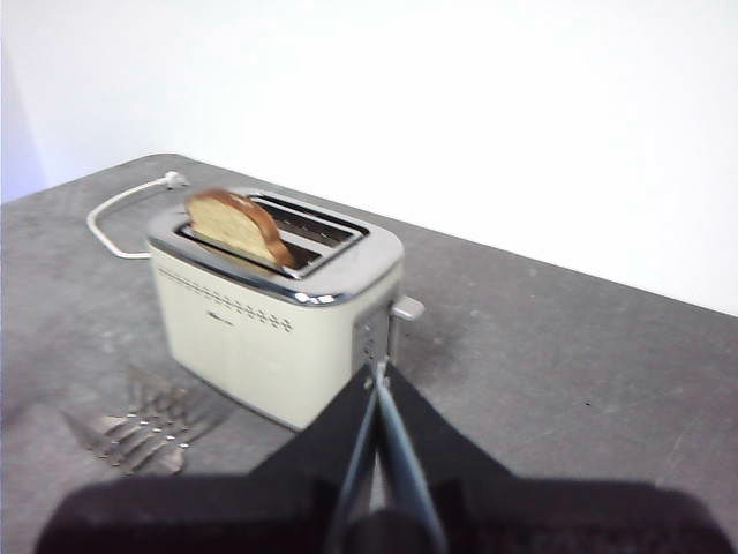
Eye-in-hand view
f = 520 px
How far forward, along the gripper's axis, is the toaster from the tips of the jaws? Answer in meters. Number only. -> 0.299
For alignment with the toaster, is a left correction of the hand required? -> Yes.
